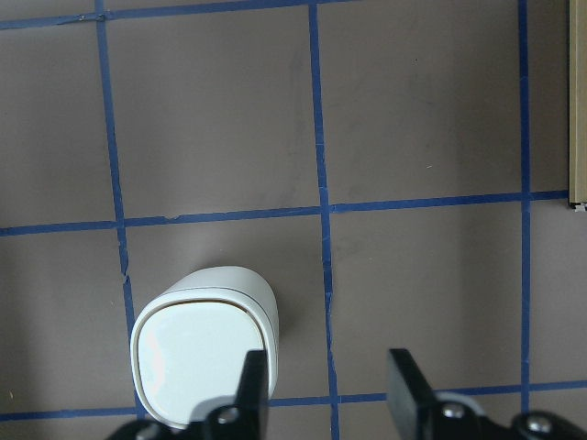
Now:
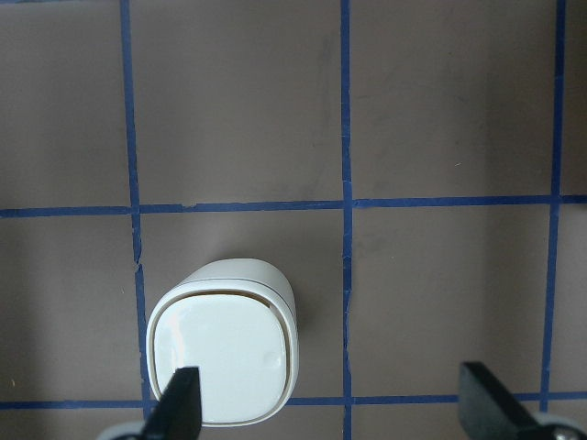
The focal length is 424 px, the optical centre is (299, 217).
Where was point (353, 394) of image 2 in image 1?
[339, 393]
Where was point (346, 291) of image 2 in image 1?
[327, 294]
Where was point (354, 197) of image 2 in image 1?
[330, 202]
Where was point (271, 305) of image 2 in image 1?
[248, 311]
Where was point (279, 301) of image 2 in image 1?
[255, 306]
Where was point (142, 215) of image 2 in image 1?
[127, 229]
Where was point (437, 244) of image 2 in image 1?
[413, 244]
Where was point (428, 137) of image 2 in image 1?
[400, 142]
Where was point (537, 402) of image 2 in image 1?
[519, 394]
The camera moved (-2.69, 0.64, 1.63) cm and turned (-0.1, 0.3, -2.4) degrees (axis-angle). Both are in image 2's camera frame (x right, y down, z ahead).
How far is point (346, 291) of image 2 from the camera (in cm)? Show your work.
Match in image 1: (327, 294)
Lens distortion: small
Without the rotation = (327, 294) rotated by (0.1, -0.3, 2.4) degrees = (322, 294)
Shift in x = 322 - 346 = -24 px
Pixels from centre = 322 - 299 = 23 px
Depth = (focal length * move right - pixels from centre * move ahead) / shift = (424 * (-2.69) - 23 * 1.63) / (-24) = (-1140.56 - 37.49) / (-24) = -1178.05 / (-24) = 49.1 cm
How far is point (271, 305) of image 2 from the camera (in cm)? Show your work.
Match in image 1: (248, 311)
Lens distortion: small
Without the rotation = (248, 311) rotated by (0.1, -0.3, 2.4) degrees = (242, 308)
Shift in x = 242 - 271 = -29 px
Pixels from centre = 242 - 299 = -57 px
Depth = (focal length * move right - pixels from centre * move ahead) / shift = (424 * (-2.69) - (-57) * 1.63) / (-29) = (-1140.56 - (-92.91)) / (-29) = -1047.65 / (-29) = 36.1 cm
